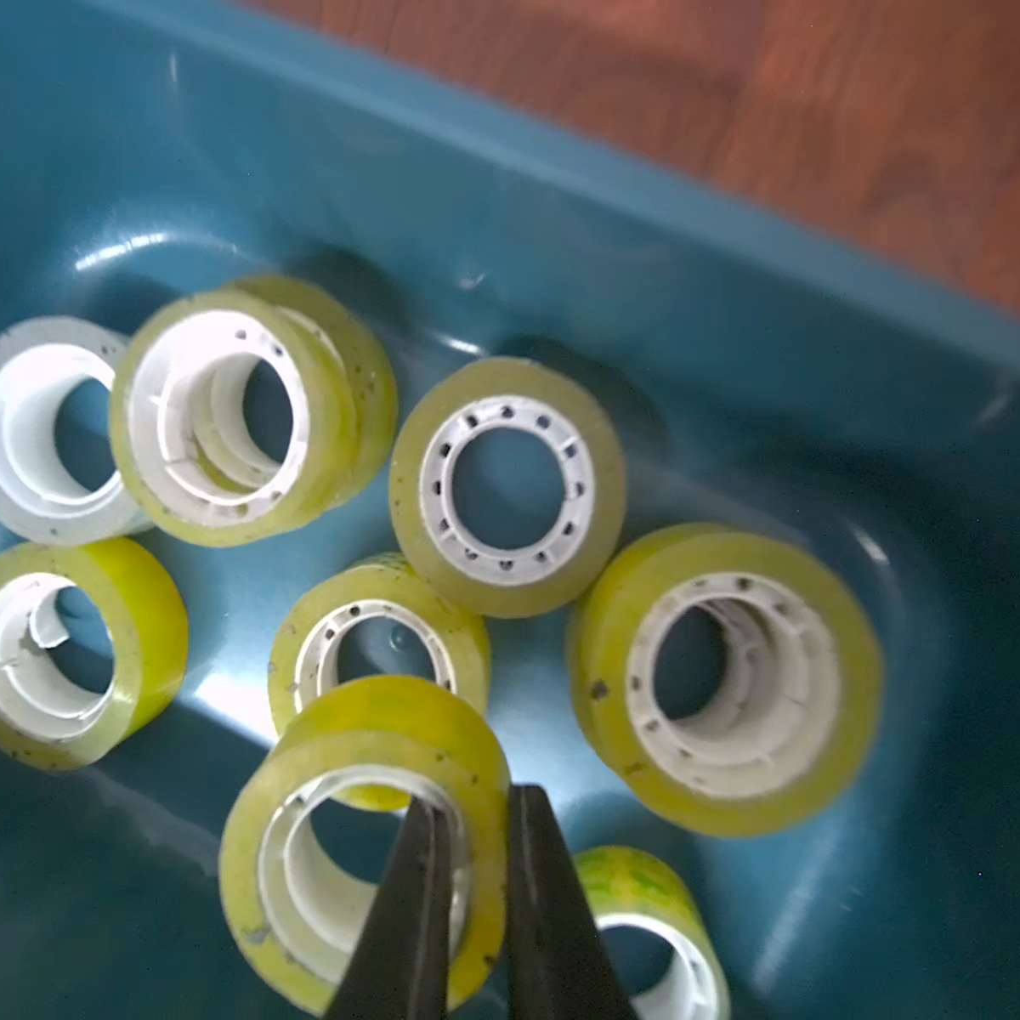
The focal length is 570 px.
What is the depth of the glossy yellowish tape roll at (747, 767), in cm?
9.2
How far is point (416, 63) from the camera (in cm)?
13.1
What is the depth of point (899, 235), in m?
0.126
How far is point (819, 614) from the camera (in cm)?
9.3
